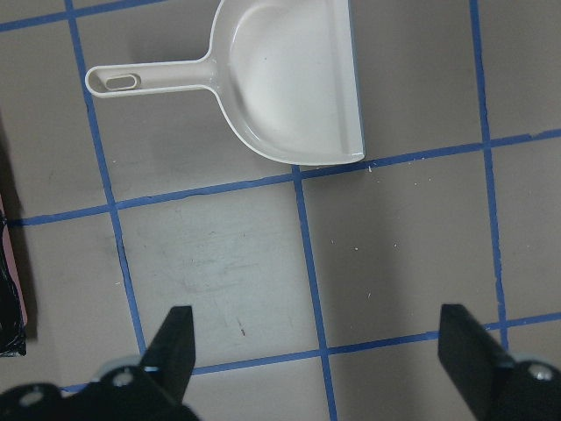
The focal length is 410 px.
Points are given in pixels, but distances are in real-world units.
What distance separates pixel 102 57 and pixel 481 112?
47.0cm

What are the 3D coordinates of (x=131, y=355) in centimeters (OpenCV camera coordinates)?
(-21.2, 19.8, 55.5)

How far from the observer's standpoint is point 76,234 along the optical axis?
20.93 inches

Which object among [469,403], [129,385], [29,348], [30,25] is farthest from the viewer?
[29,348]

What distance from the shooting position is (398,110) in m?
0.505

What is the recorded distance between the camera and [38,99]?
509mm

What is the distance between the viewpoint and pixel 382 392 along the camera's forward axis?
0.558 meters

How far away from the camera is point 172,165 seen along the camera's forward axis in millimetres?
518

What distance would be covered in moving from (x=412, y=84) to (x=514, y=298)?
0.309 meters

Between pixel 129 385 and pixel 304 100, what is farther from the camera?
pixel 304 100

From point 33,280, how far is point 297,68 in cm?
43.9

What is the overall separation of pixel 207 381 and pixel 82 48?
1.501 feet

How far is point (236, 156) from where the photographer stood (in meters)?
0.515

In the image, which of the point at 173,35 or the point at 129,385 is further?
the point at 173,35

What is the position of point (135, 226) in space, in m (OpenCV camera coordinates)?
(-0.196, 0.022, 0.529)

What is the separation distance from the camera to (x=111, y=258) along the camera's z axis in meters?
0.536

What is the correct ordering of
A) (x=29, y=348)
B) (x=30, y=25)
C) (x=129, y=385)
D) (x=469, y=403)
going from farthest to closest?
1. (x=29, y=348)
2. (x=30, y=25)
3. (x=469, y=403)
4. (x=129, y=385)

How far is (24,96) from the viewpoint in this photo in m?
0.508

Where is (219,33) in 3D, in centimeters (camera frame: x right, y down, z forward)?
(-7.8, -20.1, 46.9)

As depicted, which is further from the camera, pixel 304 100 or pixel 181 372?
pixel 304 100

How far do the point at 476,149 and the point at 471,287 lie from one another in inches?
7.02

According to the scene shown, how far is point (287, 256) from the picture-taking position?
53.2 cm

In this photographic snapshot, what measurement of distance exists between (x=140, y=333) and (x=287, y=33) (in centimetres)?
43.0
